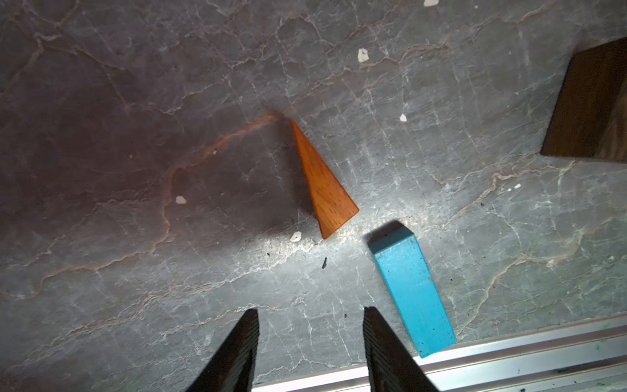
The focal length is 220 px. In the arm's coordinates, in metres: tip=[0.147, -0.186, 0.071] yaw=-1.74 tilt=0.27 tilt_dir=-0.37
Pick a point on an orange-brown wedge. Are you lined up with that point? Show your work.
Orange-brown wedge: at (322, 183)
Going straight down, the gripper lands at: (306, 251)
Offset right in the image ≈ 0.008 m
Offset up in the image ≈ 0.050 m
Image right, in the arm's axes = (cos(yaw), sin(yaw)) = (cos(-1.74), sin(-1.74)) = (-0.168, -0.986)
Image up, in the arm's axes = (-sin(yaw), cos(yaw)) = (0.986, -0.168)
Move = offset right × image right + offset up × image up = 0.008 × (-0.168, -0.986) + 0.050 × (0.986, -0.168) = (0.048, -0.016) m
Target = tip + move = (0.147, -0.186) + (0.048, -0.016) = (0.195, -0.202) m
Distance to move = √(0.048² + (-0.016)²) = 0.051 m
Lined up (within 0.02 m)? 0.051 ≥ 0.02, so no
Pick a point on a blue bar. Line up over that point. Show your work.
Blue bar: at (411, 287)
Going straight down, the gripper lands at: (306, 251)
Offset right in the image ≈ 0.071 m
Offset up in the image ≈ -0.020 m
Image right, in the arm's axes = (cos(yaw), sin(yaw)) = (cos(-1.74), sin(-1.74)) = (-0.168, -0.986)
Image up, in the arm's axes = (-sin(yaw), cos(yaw)) = (0.986, -0.168)
Move = offset right × image right + offset up × image up = 0.071 × (-0.168, -0.986) + (-0.020) × (0.986, -0.168) = (-0.032, -0.067) m
Target = tip + move = (0.147, -0.186) + (-0.032, -0.067) = (0.115, -0.253) m
Distance to move = √((-0.032)² + (-0.067)²) = 0.074 m
Lined up already (within 0.02 m)? 0.074 ≥ 0.02, so no
